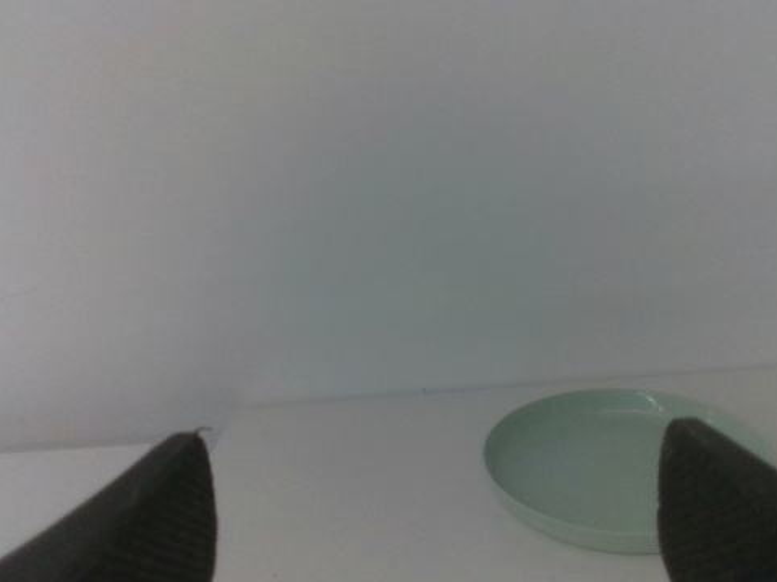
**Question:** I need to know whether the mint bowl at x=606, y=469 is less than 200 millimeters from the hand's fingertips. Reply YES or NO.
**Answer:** NO

